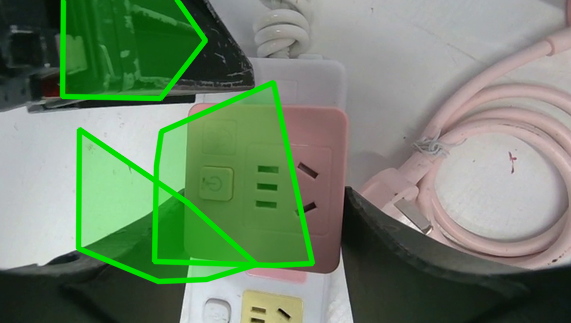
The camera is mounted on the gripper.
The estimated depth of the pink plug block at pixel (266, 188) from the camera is 11.4 cm.
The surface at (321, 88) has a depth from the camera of 16.6 cm.
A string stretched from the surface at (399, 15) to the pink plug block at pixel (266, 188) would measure 13.9 cm.
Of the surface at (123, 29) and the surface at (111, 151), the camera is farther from the surface at (111, 151).
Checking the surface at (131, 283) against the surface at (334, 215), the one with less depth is the surface at (131, 283).
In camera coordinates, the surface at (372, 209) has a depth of 11.4 cm.
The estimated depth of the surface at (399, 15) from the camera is 18.9 cm.
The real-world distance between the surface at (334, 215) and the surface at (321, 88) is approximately 7.7 cm.
